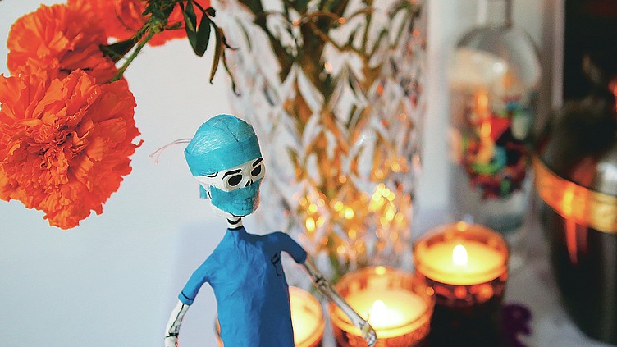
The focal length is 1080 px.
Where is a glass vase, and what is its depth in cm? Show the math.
Pixel: (334, 130)
Edge pixels: (319, 14), (351, 270)
Span in pixels = √((351 - 319)² + (270 - 14)²) = 258 px
Physical span ≈ 19.3 cm
Distance from the camera = focal length × physical span / span in pixels = 1080 × 19.3 / 258 = 80.8 cm
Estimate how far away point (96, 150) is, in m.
0.607
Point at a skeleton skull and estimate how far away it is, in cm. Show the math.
Pixel: (227, 165)
Edge pixels: (215, 116), (239, 216)
Span in pixels = √((239 - 215)² + (216 - 116)²) = 103 px
Physical span ≈ 6.1 cm
Distance from the camera = focal length × physical span / span in pixels = 1080 × 6.1 / 103 = 64.0 cm
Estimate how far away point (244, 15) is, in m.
0.752
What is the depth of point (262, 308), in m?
0.674
